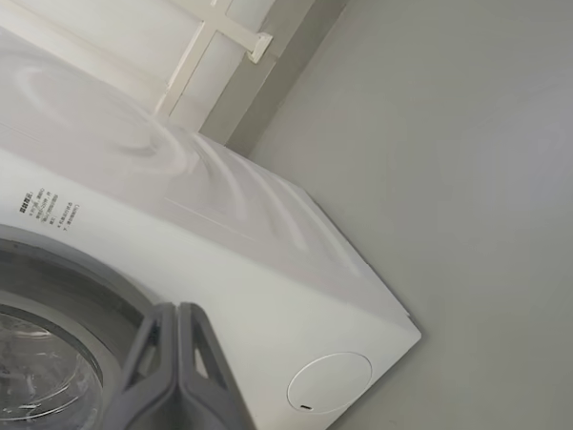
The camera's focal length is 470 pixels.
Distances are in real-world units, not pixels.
Kindly provide the distance between the spot at x=449, y=420 and the spot at x=85, y=316. No need to be exact. -> Around 40 cm
the spot at x=449, y=420 further than 20 cm from cam -> Yes
So how far away from us is the spot at x=85, y=316 in this picture? No need to be exact. -> Around 40 cm
Give me the range from the camera to the spot at x=59, y=188. No need to be exact. -> Around 36 cm
